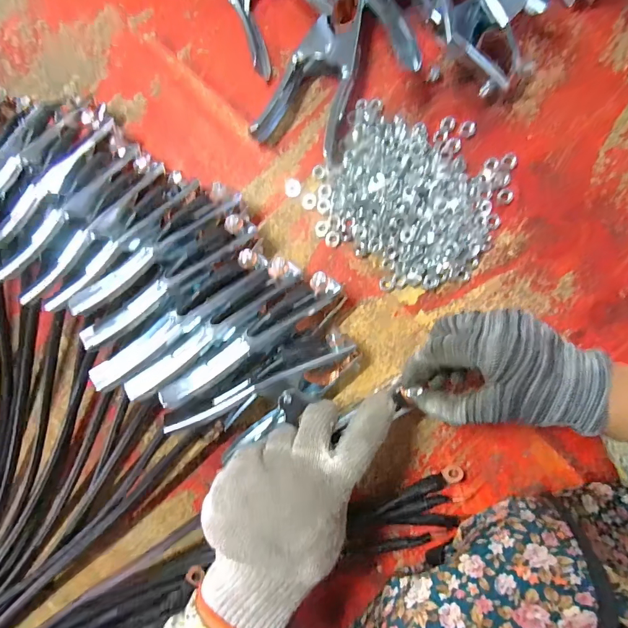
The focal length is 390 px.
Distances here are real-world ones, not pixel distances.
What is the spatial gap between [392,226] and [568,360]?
16.5 centimetres

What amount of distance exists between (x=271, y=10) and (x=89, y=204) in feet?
0.817

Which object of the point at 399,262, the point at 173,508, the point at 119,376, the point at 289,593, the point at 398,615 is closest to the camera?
the point at 398,615

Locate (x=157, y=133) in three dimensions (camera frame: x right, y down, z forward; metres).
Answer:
(-0.155, -0.179, 0.384)

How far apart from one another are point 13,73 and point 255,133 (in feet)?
0.921

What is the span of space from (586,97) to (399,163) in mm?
163

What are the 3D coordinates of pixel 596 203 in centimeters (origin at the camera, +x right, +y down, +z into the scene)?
(23.4, -9.2, 32.2)

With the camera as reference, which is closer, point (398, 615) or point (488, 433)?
point (398, 615)

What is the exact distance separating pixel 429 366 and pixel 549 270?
0.484ft

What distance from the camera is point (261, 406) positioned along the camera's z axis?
1.202 feet

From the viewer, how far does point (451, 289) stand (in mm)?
339

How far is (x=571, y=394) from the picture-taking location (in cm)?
24.1

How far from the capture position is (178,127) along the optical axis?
1.256ft

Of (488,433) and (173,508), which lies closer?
(488,433)

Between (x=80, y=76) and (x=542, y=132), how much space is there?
44.6 cm

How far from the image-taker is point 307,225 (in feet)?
1.183

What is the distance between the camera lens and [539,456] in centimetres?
32.5

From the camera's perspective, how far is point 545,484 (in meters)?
0.325

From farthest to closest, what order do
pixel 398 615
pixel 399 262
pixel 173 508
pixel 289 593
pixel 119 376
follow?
pixel 173 508 → pixel 399 262 → pixel 119 376 → pixel 289 593 → pixel 398 615

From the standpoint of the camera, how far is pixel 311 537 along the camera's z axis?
9.48 inches

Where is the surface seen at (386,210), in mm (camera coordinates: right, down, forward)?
(61, -88, 331)

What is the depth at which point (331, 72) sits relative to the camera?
0.353 meters
